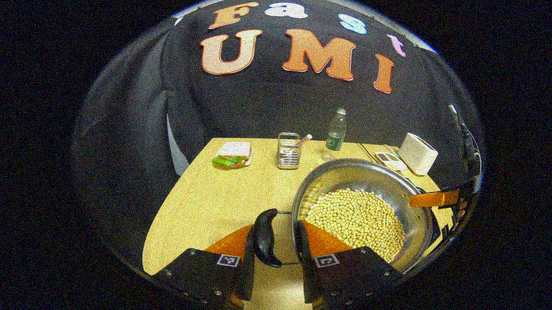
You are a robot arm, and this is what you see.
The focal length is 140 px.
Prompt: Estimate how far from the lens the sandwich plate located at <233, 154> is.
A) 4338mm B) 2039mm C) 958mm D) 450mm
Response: D)

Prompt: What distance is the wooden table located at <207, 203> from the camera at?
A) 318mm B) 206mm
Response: A)

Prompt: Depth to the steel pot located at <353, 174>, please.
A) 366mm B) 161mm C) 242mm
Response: C)

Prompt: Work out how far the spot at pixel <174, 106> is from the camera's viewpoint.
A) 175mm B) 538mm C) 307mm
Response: B)

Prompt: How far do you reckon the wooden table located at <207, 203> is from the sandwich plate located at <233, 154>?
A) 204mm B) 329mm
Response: A)

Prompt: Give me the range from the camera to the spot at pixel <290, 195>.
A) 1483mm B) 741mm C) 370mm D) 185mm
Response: C)

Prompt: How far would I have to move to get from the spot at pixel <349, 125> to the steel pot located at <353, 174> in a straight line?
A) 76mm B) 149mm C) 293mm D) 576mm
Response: D)

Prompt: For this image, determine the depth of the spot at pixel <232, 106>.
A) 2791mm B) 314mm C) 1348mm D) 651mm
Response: D)

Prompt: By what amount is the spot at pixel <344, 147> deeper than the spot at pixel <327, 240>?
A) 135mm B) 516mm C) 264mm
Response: B)

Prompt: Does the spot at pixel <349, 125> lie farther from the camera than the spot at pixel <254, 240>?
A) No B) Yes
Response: B)

